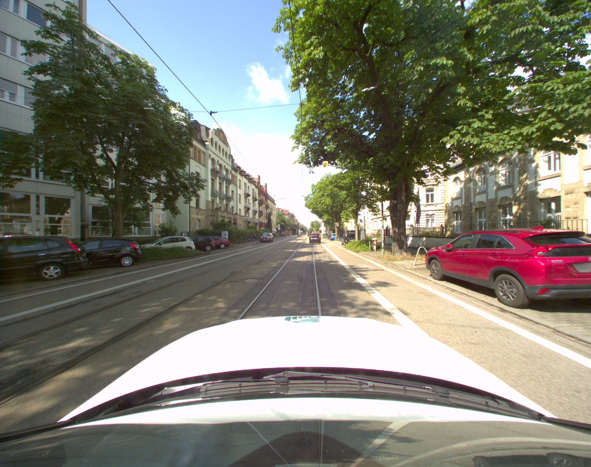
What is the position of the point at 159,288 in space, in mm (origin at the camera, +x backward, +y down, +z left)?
(-6298, 1584, 3995)

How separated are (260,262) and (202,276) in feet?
13.6

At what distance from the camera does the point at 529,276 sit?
14.1 feet

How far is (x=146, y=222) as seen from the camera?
77.7ft

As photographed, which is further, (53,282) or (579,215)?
(579,215)

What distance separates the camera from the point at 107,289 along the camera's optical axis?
6.44 meters

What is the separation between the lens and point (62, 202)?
17.3 meters

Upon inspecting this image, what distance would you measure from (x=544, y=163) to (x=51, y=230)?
3650cm

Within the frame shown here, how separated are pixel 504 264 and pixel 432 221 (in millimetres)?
32721

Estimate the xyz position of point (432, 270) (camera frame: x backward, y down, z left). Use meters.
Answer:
(-7.65, 1.32, -4.59)

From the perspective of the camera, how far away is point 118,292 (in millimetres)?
6029

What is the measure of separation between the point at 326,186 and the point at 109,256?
32.1 metres

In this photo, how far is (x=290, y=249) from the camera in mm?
21251

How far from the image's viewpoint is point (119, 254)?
1095 cm

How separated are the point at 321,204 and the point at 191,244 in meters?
27.1

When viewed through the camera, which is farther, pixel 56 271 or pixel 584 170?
pixel 584 170

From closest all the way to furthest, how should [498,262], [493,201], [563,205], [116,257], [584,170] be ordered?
1. [498,262]
2. [116,257]
3. [584,170]
4. [563,205]
5. [493,201]

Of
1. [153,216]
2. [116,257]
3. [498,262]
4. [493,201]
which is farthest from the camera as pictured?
[153,216]

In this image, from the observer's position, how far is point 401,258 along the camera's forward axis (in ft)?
38.2

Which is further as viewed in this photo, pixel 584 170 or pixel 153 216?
pixel 153 216

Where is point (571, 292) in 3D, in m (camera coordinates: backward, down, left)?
(-4.09, 1.10, -5.03)

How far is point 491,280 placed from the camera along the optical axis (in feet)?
17.1

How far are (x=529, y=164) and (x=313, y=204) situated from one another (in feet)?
107
